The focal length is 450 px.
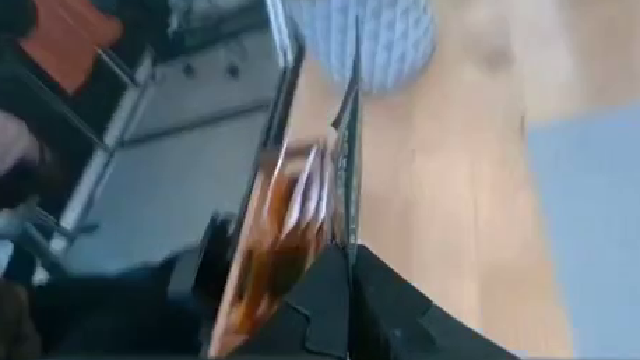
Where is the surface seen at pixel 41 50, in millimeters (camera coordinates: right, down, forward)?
(-1430, -662, 2295)

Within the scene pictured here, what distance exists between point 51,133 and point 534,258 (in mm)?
2513

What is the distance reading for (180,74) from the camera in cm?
274.9

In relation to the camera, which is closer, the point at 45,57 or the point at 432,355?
the point at 432,355

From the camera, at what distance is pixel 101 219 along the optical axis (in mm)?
2149

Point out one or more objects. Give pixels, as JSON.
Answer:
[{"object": "sachet", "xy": [343, 145]}]

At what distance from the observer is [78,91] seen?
2493 millimetres

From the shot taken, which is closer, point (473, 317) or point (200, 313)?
point (473, 317)

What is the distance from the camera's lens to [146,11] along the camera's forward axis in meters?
0.68

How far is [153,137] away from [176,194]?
58.0cm

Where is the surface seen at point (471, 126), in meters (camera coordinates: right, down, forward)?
(0.129, -0.045, 0.393)

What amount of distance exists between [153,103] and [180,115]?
0.37 meters

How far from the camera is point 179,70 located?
280.2 centimetres

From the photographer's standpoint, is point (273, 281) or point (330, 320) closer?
point (330, 320)

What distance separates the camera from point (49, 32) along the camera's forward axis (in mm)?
2358

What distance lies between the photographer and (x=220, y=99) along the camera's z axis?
2.36m

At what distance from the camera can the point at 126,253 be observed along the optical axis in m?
1.90

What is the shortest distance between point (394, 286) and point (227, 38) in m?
0.69
